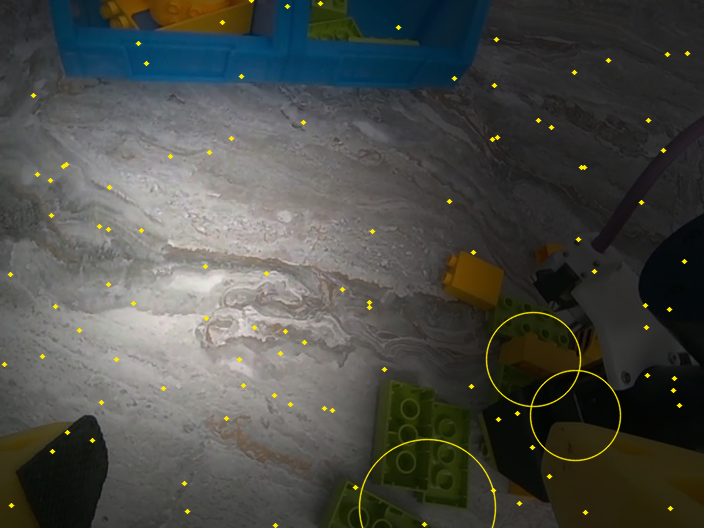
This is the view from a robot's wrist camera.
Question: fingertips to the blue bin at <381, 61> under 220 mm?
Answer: no

